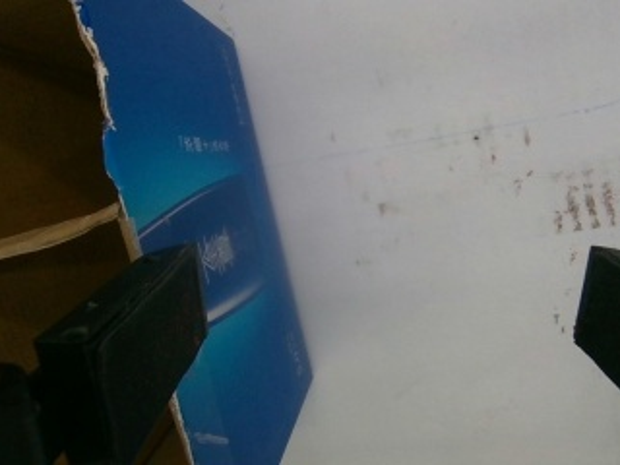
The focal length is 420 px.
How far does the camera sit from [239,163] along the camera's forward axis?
24.8 centimetres

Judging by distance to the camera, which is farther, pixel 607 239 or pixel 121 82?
pixel 607 239

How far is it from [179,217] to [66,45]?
14.2 centimetres

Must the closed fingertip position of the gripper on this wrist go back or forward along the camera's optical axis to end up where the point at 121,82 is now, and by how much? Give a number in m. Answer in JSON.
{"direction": "forward", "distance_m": 0.036}

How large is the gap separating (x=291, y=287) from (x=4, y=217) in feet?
0.56

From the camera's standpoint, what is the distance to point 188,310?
90mm

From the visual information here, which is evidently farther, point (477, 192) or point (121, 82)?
point (477, 192)

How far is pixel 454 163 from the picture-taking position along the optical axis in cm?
27.0

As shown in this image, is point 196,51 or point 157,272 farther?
point 196,51

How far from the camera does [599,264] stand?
8.1 cm

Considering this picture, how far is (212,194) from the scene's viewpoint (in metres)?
0.21

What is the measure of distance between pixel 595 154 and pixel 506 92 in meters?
0.07

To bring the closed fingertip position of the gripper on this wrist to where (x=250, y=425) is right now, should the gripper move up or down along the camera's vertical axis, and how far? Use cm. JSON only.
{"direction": "down", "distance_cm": 8.5}

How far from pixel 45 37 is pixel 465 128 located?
241mm

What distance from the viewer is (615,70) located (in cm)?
24.1

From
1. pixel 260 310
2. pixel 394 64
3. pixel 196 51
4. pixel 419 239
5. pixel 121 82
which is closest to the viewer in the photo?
pixel 121 82

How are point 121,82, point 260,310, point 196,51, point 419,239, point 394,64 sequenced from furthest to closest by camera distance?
1. point 419,239
2. point 394,64
3. point 260,310
4. point 196,51
5. point 121,82

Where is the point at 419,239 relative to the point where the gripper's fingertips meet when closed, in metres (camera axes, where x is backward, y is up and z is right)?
(-0.173, 0.003, 0.056)

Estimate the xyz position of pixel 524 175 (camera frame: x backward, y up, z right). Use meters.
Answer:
(-0.263, 0.037, 0.140)

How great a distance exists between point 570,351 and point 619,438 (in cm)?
8.0

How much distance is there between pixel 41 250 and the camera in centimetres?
22.3

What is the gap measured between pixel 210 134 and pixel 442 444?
0.917 feet

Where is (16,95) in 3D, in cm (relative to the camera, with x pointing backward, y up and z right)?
(-22.9, 7.0, -15.0)

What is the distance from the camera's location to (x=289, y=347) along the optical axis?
10.98 inches

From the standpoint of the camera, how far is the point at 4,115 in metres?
0.22

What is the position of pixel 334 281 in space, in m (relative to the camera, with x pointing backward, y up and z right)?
(-0.303, -0.036, 0.018)

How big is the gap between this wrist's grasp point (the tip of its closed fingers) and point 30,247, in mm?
120
